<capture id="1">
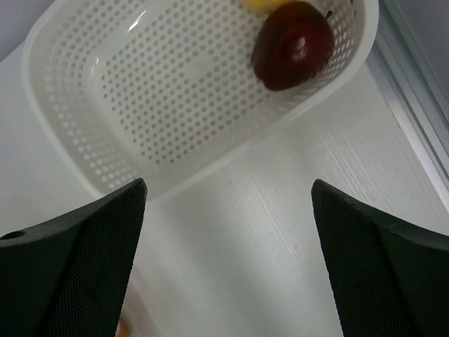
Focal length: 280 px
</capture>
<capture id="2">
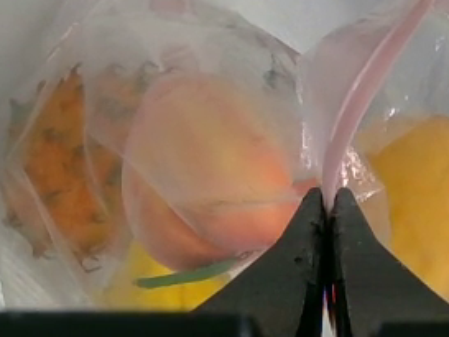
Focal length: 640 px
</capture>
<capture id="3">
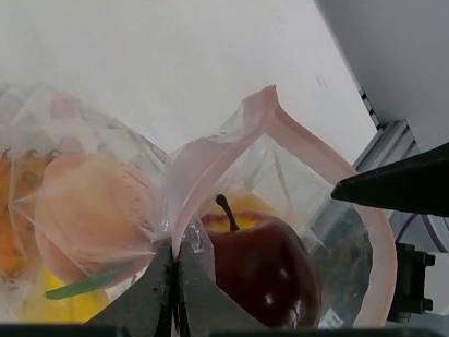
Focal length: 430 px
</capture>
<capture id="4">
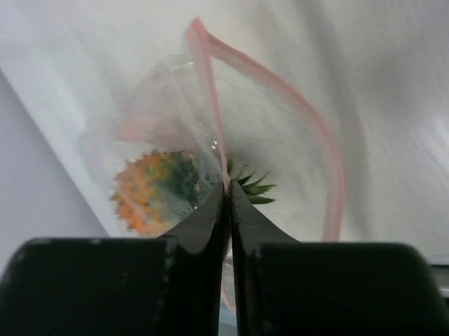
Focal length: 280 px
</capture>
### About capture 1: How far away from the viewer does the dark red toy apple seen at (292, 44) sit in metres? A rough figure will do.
0.26 m

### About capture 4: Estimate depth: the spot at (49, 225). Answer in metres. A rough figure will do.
0.77 m

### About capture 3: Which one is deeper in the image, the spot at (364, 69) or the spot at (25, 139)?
the spot at (364, 69)

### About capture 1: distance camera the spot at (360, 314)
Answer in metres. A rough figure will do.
0.09 m

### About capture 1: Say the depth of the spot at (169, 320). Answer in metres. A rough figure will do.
0.44 m

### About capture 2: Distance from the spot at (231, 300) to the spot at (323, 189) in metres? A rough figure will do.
0.06 m

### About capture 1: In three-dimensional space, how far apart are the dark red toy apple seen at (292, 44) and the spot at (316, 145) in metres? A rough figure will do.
0.15 m

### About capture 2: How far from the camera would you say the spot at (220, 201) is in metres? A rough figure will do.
0.23 m

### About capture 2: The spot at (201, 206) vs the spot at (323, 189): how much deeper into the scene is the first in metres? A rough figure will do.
0.09 m

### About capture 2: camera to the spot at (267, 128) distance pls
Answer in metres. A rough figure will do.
0.25 m

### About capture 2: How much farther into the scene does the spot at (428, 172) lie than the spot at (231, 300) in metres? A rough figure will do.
0.14 m

